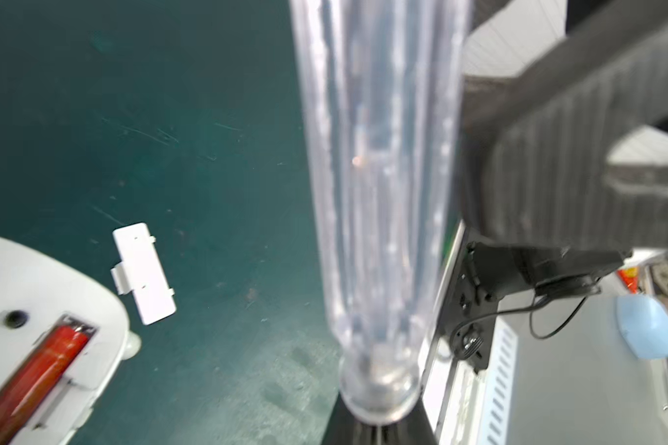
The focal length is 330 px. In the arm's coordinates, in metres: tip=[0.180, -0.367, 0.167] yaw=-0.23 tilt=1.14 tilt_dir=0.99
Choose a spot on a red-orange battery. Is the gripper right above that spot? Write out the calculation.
Red-orange battery: at (52, 358)
Going straight down, the gripper lands at: (229, 395)
Error right in the image ≈ -0.085 m
Error up in the image ≈ 0.011 m
Image right, in the arm's axes = (cos(yaw), sin(yaw)) = (cos(-0.23), sin(-0.23)) = (0.974, -0.228)
Image up, in the arm's axes = (-sin(yaw), cos(yaw)) = (0.228, 0.974)
Move = error right × image right + error up × image up = -0.085 × (0.974, -0.228) + 0.011 × (0.228, 0.974) = (-0.080, 0.030) m
Goal = tip + move = (0.180, -0.367) + (-0.080, 0.030) = (0.100, -0.337) m
Distance to move = √((-0.080)² + 0.030²) = 0.085 m
Lined up (within 0.02 m)? 0.085 ≥ 0.02, so no
